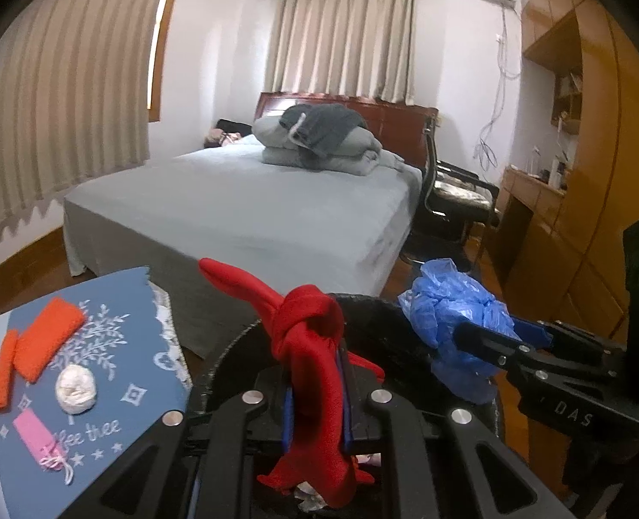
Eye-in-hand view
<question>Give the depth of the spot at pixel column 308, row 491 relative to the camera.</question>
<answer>Approx. 23.5 cm.</answer>
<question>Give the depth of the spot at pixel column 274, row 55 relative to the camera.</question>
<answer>Approx. 207.6 cm.</answer>
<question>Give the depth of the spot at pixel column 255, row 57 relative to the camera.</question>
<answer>Approx. 223.2 cm.</answer>
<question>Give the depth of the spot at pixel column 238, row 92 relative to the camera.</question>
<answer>Approx. 248.3 cm.</answer>
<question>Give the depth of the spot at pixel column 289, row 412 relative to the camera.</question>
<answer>Approx. 7.1 cm.</answer>
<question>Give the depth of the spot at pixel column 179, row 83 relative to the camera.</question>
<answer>Approx. 189.4 cm.</answer>
